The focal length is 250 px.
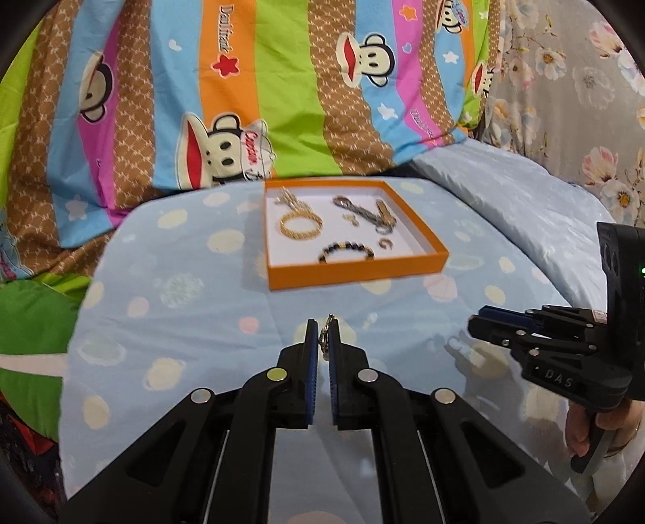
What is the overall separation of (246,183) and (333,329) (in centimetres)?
38.5

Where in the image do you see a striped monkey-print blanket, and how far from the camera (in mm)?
(241, 101), 434 mm

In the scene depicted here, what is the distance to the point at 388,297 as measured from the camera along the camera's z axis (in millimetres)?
250

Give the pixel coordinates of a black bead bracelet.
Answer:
(347, 251)

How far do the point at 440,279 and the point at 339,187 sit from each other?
0.226 meters

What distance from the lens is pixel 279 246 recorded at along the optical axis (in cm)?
29.9

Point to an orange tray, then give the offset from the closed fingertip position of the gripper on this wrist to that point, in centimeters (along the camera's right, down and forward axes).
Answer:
[355, 274], offset (3.4, -2.2, 12.2)

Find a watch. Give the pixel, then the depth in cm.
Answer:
[362, 209], 36.8 cm

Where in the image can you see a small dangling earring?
(324,339)

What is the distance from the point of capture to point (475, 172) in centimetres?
51.6

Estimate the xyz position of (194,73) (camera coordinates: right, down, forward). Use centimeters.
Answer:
(-26.8, -39.4, 35.5)

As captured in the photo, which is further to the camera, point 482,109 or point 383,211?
point 482,109

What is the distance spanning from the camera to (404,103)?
60.7 cm

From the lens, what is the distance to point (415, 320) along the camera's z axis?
0.752ft

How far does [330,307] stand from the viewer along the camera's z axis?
236 mm

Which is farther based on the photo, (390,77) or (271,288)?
(390,77)

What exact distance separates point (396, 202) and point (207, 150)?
37.0 centimetres

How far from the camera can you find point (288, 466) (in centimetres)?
12.7

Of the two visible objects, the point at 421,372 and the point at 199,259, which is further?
the point at 199,259

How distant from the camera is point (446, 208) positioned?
0.422 m

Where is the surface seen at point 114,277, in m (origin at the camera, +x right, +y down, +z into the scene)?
(-0.261, 0.020, 0.231)

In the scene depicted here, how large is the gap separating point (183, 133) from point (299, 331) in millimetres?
455

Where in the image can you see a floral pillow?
(584, 80)
